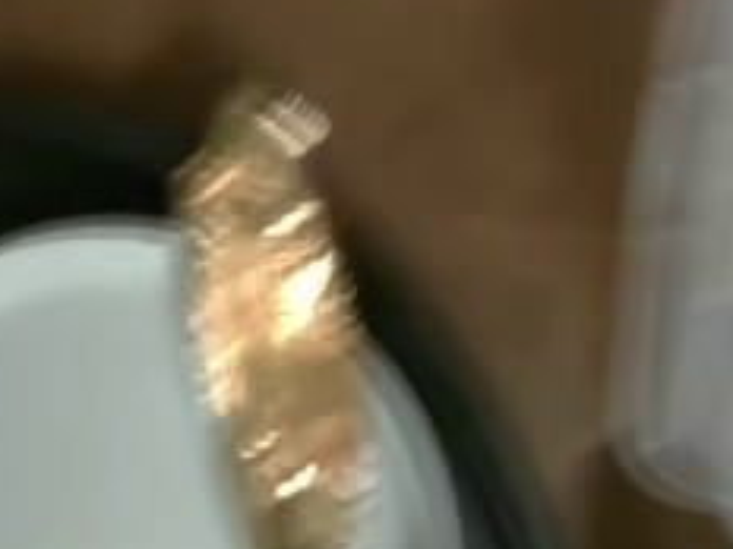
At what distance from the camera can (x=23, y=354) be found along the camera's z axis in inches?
11.81

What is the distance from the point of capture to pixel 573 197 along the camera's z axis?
31.0 centimetres

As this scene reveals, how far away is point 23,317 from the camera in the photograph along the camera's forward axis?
0.977ft

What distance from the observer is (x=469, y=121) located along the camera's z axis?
0.310 metres

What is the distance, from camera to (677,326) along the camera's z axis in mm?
304

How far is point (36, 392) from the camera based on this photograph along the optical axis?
301 millimetres

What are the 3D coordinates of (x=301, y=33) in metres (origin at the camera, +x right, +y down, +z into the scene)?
(-0.020, -0.075, 0.310)

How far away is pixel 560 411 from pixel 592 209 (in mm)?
60

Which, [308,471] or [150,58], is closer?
[308,471]

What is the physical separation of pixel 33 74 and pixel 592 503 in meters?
0.210

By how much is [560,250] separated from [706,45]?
0.075m

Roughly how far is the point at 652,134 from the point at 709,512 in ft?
0.357

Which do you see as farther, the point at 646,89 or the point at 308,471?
the point at 646,89

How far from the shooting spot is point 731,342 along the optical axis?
0.303 meters

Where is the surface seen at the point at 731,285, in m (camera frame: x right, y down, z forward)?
(0.103, 0.002, 0.304)

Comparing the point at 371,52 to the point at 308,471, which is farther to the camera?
the point at 371,52

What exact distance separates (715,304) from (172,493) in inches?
6.50

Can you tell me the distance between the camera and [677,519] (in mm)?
305

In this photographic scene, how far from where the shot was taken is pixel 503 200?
0.309 meters

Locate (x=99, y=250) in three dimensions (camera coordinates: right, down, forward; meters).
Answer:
(-0.077, -0.007, 0.288)

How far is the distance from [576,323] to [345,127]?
0.089m
